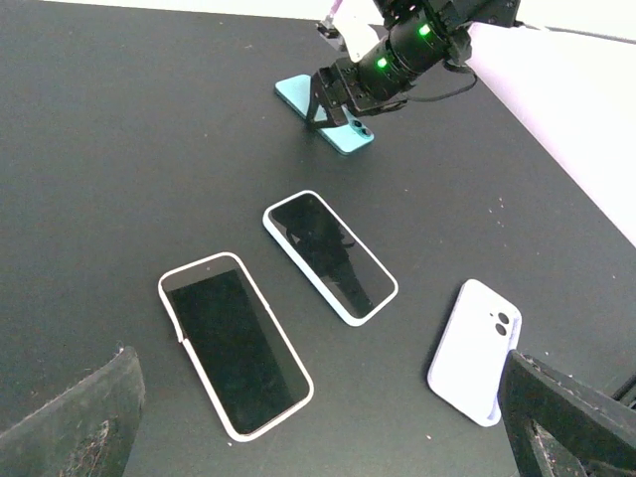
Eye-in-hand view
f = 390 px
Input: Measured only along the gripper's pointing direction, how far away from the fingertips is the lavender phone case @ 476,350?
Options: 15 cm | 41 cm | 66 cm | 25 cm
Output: 25 cm
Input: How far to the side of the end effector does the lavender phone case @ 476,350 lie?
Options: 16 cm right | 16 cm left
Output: 16 cm right
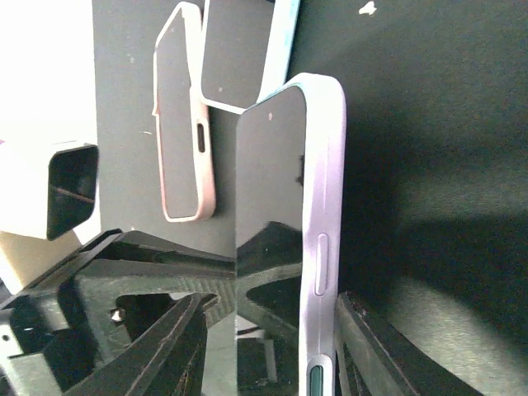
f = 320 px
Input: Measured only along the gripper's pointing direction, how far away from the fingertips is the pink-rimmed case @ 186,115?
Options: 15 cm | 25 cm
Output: 15 cm
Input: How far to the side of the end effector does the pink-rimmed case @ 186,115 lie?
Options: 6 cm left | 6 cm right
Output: 6 cm left
